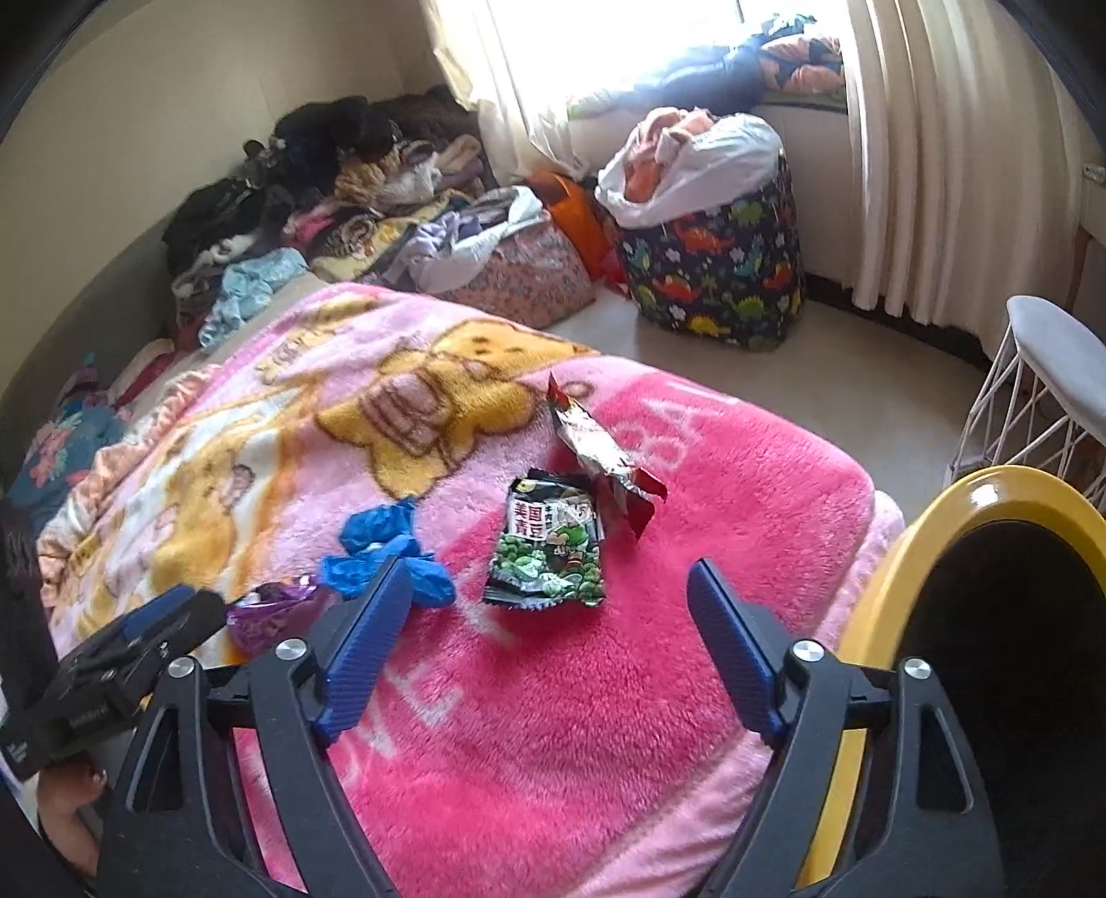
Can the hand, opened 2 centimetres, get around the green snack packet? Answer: No
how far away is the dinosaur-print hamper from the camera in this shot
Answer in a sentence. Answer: It's 89.3 centimetres away.
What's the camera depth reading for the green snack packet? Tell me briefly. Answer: About 19.2 centimetres from the camera.
